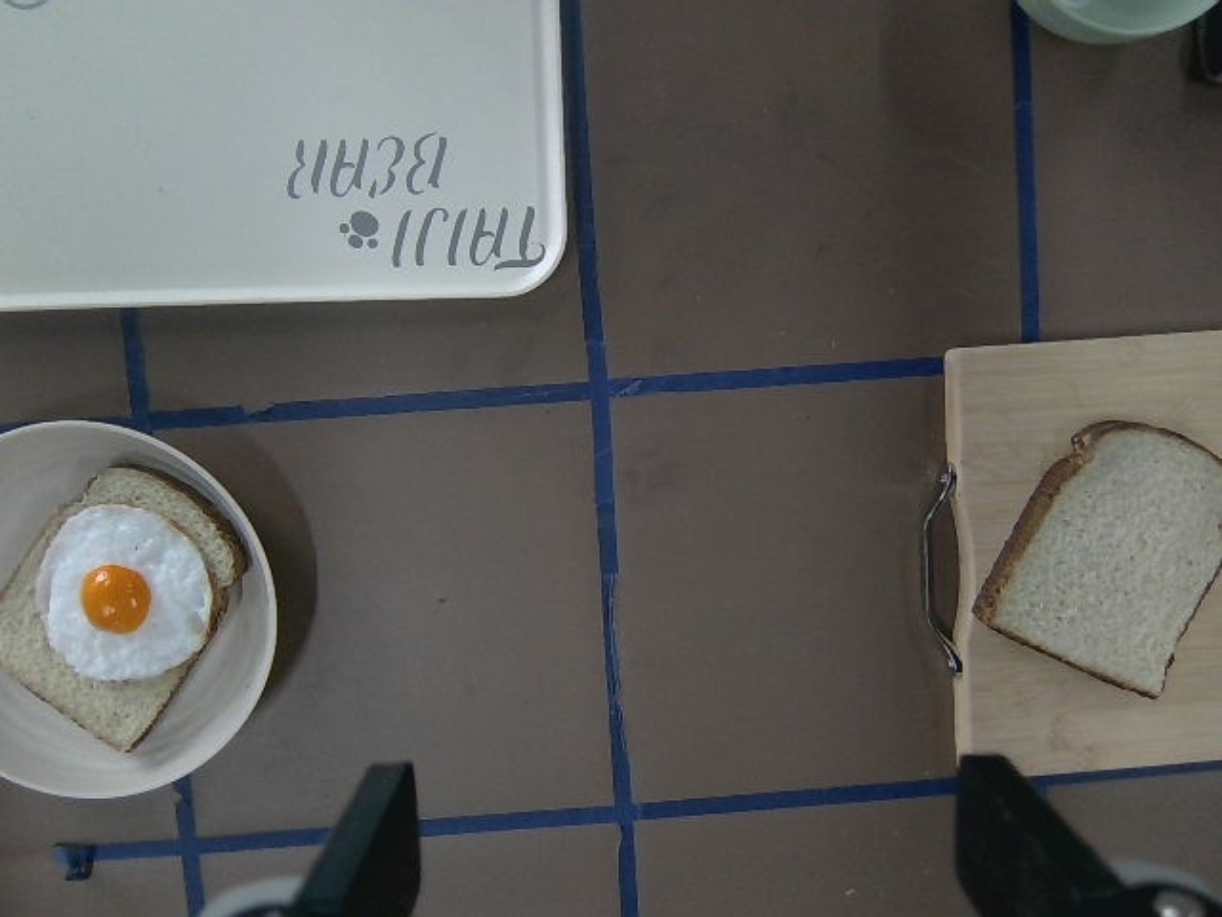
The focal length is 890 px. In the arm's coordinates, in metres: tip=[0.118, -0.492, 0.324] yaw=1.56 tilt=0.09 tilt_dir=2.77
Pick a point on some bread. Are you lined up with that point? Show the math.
Bread: pixel (1110, 562)
Going straight down, the gripper lands at: (621, 548)
Offset right in the picture ≈ 0.256 m
Offset up in the picture ≈ -0.011 m
Picture right, in the arm's axes = (cos(yaw), sin(yaw)) = (cos(1.56), sin(1.56)) = (0.011, 1.000)
Picture up, in the arm's axes = (-sin(yaw), cos(yaw)) = (-1.000, 0.011)
Move = offset right * picture right + offset up * picture up = 0.256 * (0.011, 1.000) + (-0.011) * (-1.000, 0.011) = (0.014, 0.256) m
Target = tip + move = (0.118, -0.492) + (0.014, 0.256) = (0.132, -0.236) m
Distance to move = sqrt(0.014^2 + 0.256^2) = 0.256 m
Lined up (within 0.02 m)? 0.256 >= 0.02, so no
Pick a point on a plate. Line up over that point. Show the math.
Plate: pixel (48, 459)
Going straight down, the gripper lands at: (621, 548)
Offset right in the picture ≈ -0.298 m
Offset up in the picture ≈ 0.056 m
Picture right, in the arm's axes = (cos(yaw), sin(yaw)) = (cos(1.56), sin(1.56)) = (0.011, 1.000)
Picture up, in the arm's axes = (-sin(yaw), cos(yaw)) = (-1.000, 0.011)
Move = offset right * picture right + offset up * picture up = -0.298 * (0.011, 1.000) + 0.056 * (-1.000, 0.011) = (-0.059, -0.297) m
Target = tip + move = (0.118, -0.492) + (-0.059, -0.297) = (0.059, -0.789) m
Distance to move = sqrt((-0.059)^2 + (-0.297)^2) = 0.303 m
Lined up to begin with (within 0.02 m)? 0.303 >= 0.02, so no
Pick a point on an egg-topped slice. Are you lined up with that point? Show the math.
Egg-topped slice: pixel (125, 587)
Going straight down, the gripper lands at: (621, 548)
Offset right in the picture ≈ -0.254 m
Offset up in the picture ≈ -0.010 m
Picture right, in the arm's axes = (cos(yaw), sin(yaw)) = (cos(1.56), sin(1.56)) = (0.011, 1.000)
Picture up, in the arm's axes = (-sin(yaw), cos(yaw)) = (-1.000, 0.011)
Move = offset right * picture right + offset up * picture up = -0.254 * (0.011, 1.000) + (-0.010) * (-1.000, 0.011) = (0.007, -0.254) m
Target = tip + move = (0.118, -0.492) + (0.007, -0.254) = (0.125, -0.746) m
Distance to move = sqrt(0.007^2 + (-0.254)^2) = 0.254 m
Lined up (within 0.02 m)? 0.254 >= 0.02, so no
